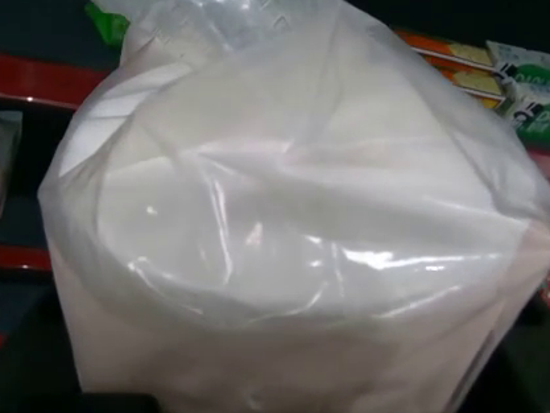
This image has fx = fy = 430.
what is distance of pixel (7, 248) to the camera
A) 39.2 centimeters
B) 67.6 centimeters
B

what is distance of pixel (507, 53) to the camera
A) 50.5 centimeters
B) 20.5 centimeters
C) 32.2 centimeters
A

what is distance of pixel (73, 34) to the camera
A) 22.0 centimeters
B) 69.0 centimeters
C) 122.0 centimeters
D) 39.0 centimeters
D

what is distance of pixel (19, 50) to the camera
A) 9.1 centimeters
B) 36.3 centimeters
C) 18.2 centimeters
B

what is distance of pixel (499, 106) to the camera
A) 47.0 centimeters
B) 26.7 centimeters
A

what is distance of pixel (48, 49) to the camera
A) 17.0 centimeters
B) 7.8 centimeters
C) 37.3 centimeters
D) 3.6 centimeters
C

